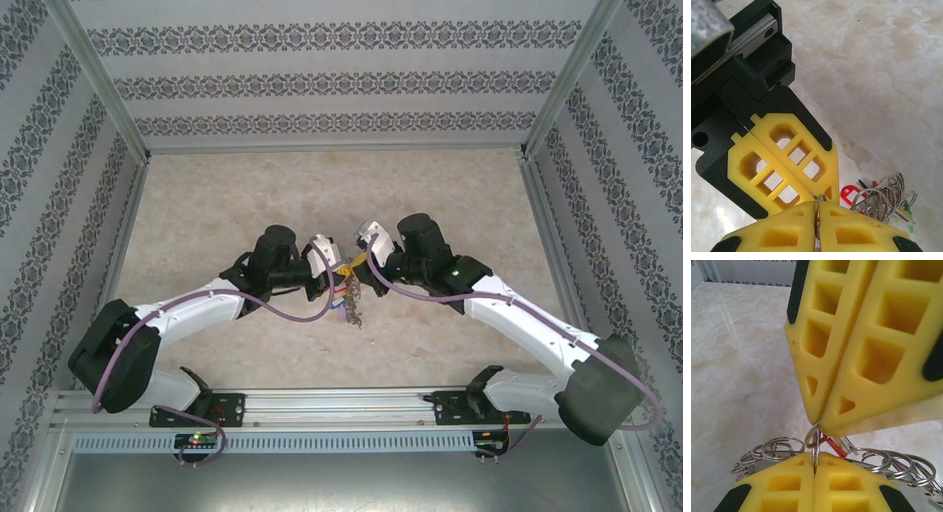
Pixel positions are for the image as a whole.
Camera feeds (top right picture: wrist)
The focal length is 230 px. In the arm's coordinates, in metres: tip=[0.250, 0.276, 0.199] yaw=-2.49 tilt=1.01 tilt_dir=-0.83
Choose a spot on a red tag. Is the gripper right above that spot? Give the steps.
Red tag: pixel (850, 194)
Spot straight below the gripper: (842, 246)
Offset right in the picture ≈ 0.013 m
Offset up in the picture ≈ 0.057 m
Picture right, in the arm's axes = (cos(yaw), sin(yaw)) = (cos(-2.49), sin(-2.49)) = (-0.795, -0.606)
Picture up, in the arm's axes = (-sin(yaw), cos(yaw)) = (0.606, -0.795)
Move = offset right · picture right + offset up · picture up = 0.013 · (-0.795, -0.606) + 0.057 · (0.606, -0.795) = (0.024, -0.053) m
New position = tip + move = (0.250, 0.276) + (0.024, -0.053) = (0.274, 0.223) m
Length of the move = √(0.024² + (-0.053)²) = 0.058 m
Lined up (within 0.02 m)? 0.058 ≥ 0.02, so no
